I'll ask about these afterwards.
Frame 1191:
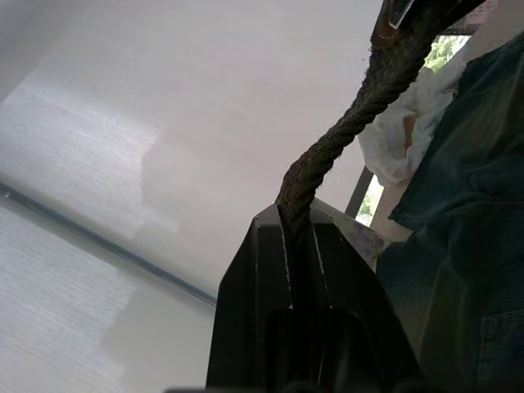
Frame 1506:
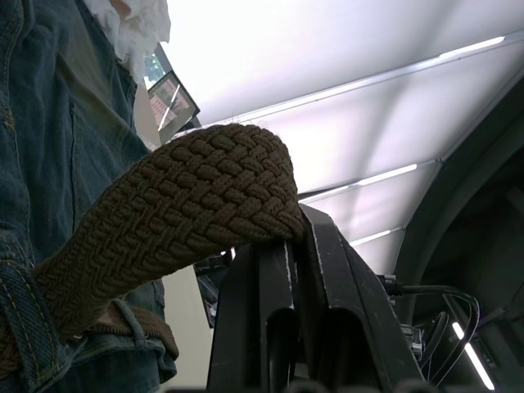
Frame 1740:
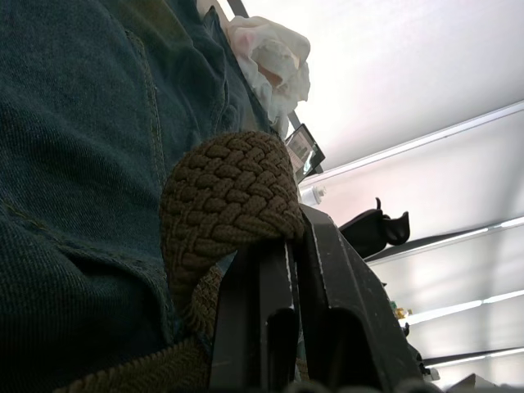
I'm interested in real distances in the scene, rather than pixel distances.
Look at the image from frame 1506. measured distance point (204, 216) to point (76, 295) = 2 inches
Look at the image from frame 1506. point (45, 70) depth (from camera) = 11 inches
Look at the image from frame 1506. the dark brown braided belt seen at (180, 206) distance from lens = 3 inches
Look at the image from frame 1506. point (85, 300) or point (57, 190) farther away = point (57, 190)
